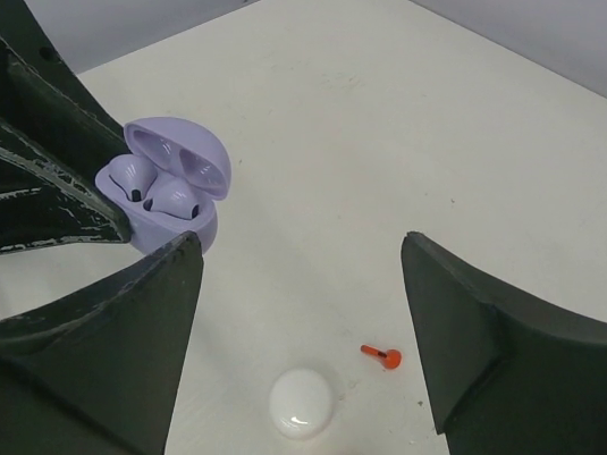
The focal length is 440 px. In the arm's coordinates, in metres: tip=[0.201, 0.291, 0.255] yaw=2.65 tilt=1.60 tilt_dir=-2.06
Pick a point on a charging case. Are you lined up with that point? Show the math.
Charging case: pixel (185, 151)
Spot straight below the gripper: (311, 415)
Error right in the image ≈ -0.041 m
Error up in the image ≈ 0.027 m
Image right, in the arm's axes = (cos(yaw), sin(yaw)) = (cos(2.65), sin(2.65)) = (-0.882, 0.472)
Image up, in the arm's axes = (-sin(yaw), cos(yaw)) = (-0.472, -0.882)
Move = error right * image right + error up * image up = -0.041 * (-0.882, 0.472) + 0.027 * (-0.472, -0.882) = (0.023, -0.043) m
Target = tip + move = (0.201, 0.291) + (0.023, -0.043) = (0.224, 0.248) m
Distance to move = sqrt(0.023^2 + (-0.043)^2) = 0.049 m
Lined up (within 0.02 m)? 0.049 >= 0.02, so no
